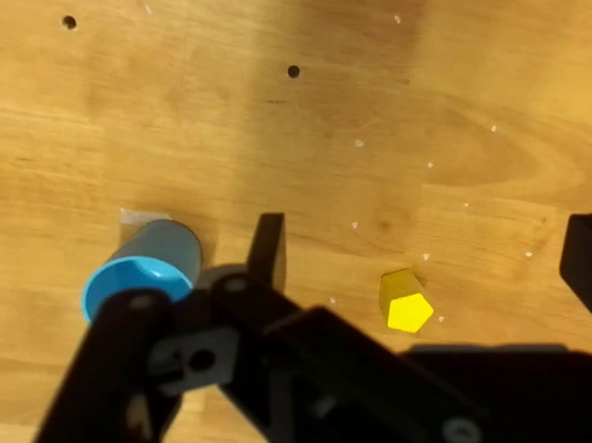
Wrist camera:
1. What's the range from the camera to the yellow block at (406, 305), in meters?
Estimated at 0.449 m.
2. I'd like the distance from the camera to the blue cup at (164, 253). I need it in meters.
Somewhere near 0.371 m.
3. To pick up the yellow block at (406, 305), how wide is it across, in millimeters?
I'd say 43 mm.
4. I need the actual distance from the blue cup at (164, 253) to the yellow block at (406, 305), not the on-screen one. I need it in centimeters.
About 20.7 cm.
